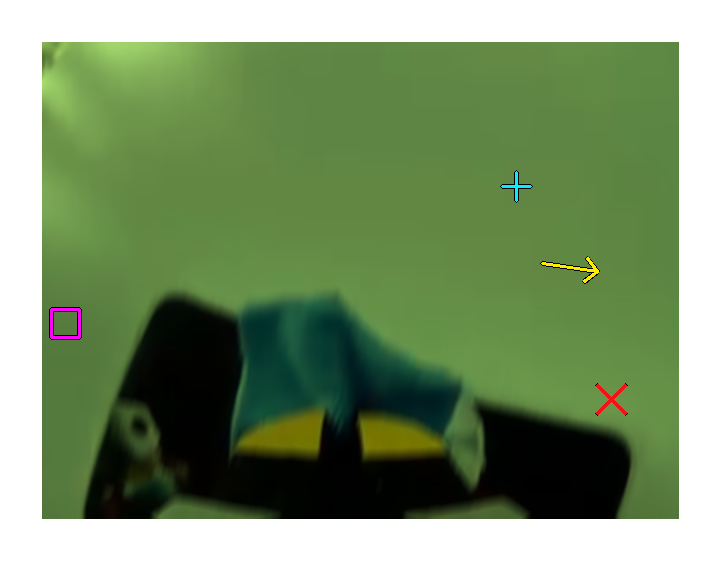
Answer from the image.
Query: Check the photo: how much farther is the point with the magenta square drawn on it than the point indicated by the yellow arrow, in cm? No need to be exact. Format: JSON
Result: {"estimate_cm": 4}
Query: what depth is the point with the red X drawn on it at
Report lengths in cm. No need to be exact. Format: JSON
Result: {"estimate_cm": 12}
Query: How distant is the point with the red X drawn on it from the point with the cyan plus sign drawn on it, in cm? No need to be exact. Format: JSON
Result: {"estimate_cm": 11}
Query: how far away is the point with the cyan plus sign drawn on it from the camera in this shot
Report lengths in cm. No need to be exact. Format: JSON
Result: {"estimate_cm": 16}
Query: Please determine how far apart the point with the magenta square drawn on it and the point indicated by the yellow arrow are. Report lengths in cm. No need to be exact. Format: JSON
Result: {"estimate_cm": 30}
